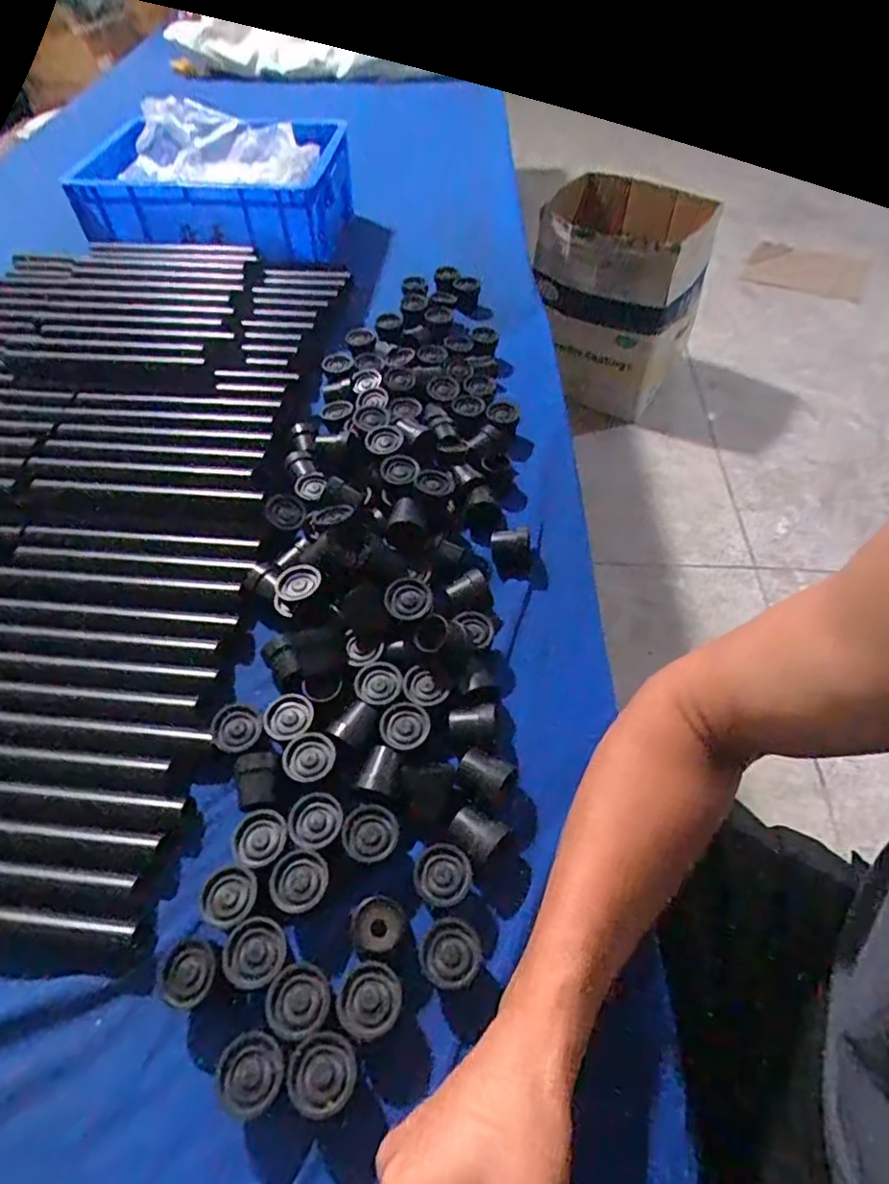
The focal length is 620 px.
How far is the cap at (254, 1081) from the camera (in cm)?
33.7
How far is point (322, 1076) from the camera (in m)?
0.321
